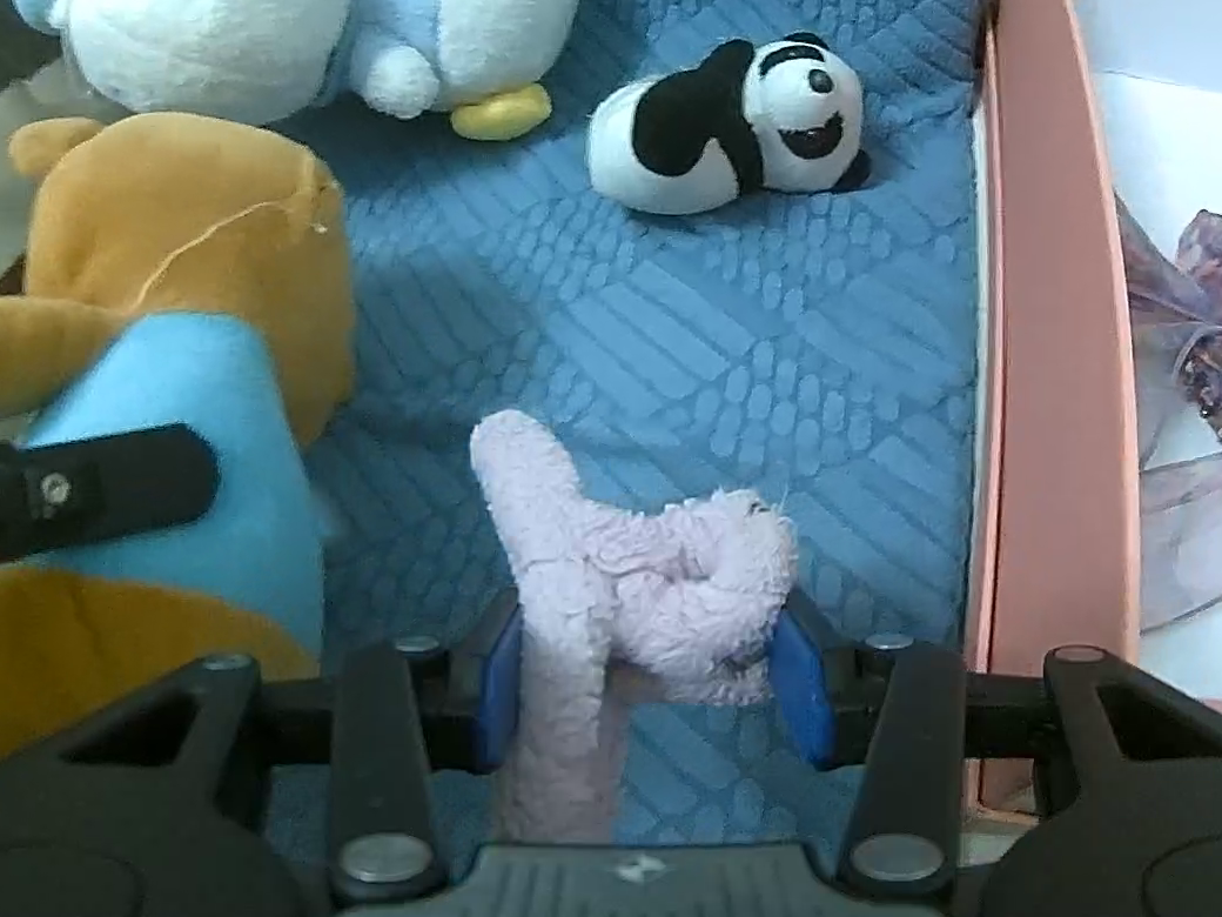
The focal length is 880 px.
If the picture were flipped upside down, would the pink plush at (632, 607) be below the small panda plush at (757, 119)? no
If the pink plush at (632, 607) and the small panda plush at (757, 119) were towed in a line straight toward the camera, would the small panda plush at (757, 119) be in front? no
Considering only the pink plush at (632, 607) and the small panda plush at (757, 119), is the pink plush at (632, 607) in the background or the foreground? the foreground
